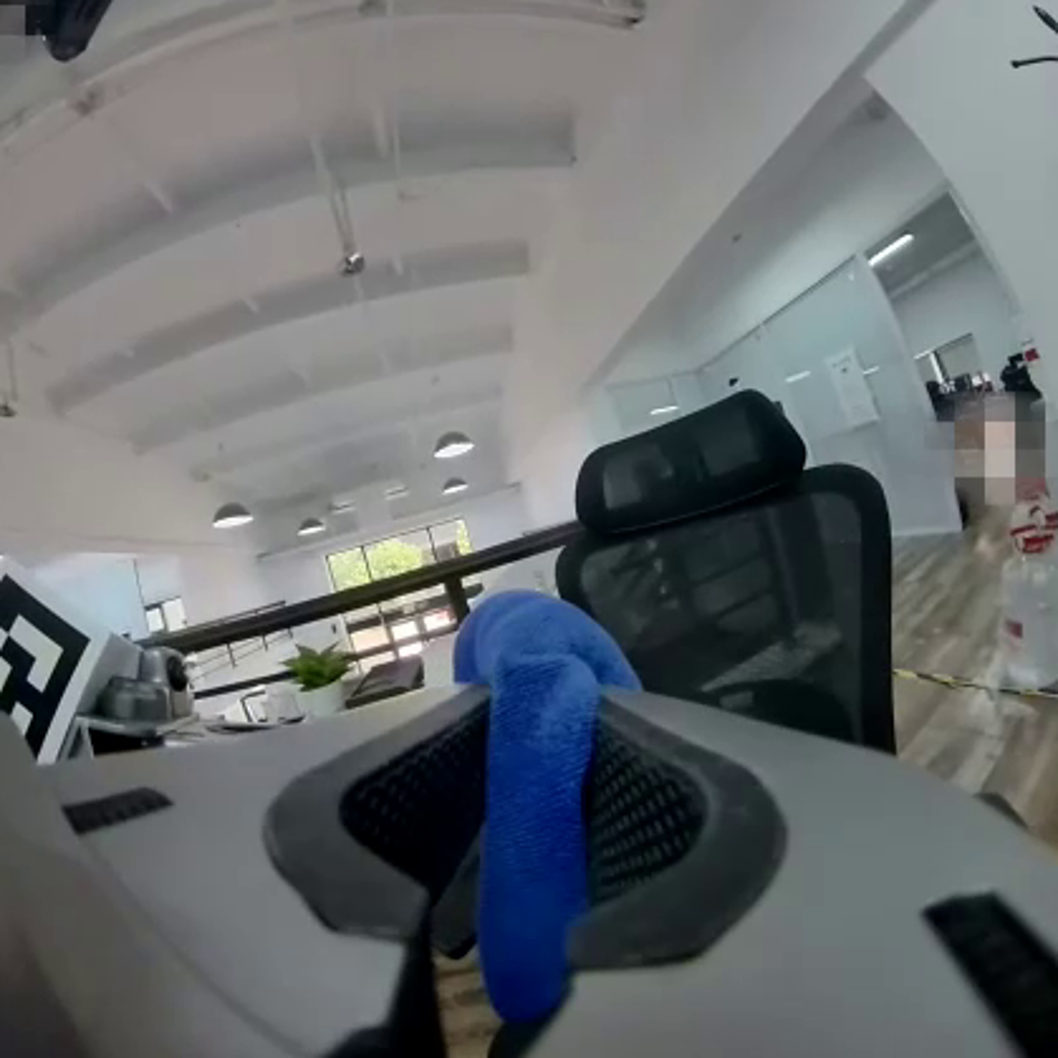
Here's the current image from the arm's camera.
Operator: How far is the blue cloth from me, looking through this camera?
[a] 146 mm [b] 240 mm [c] 89 mm
Robot: [c]
Operator: What is the distance between the camera and the headrest at x=736, y=450?
[a] 525 mm [b] 817 mm
Robot: [a]
Operator: What length does the headrest at x=736, y=450 have?
[a] 344 mm [b] 967 mm [c] 577 mm [d] 205 mm
Robot: [a]
